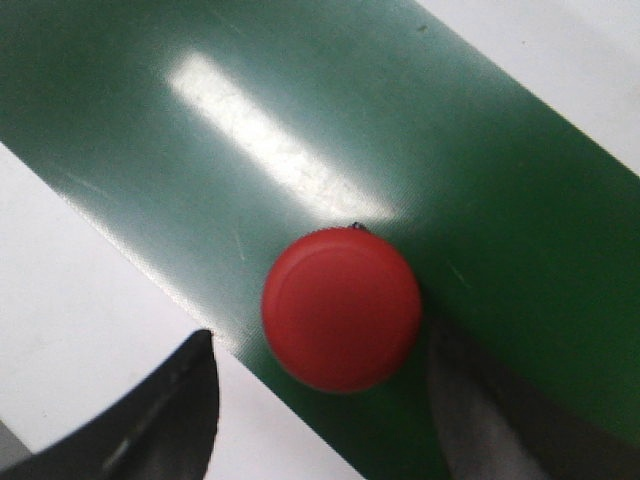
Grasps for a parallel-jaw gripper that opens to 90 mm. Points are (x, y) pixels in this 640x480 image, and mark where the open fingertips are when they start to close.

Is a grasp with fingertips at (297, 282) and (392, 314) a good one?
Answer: No

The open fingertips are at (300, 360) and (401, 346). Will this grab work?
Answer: No

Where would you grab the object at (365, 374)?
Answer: [[250, 259], [443, 339]]

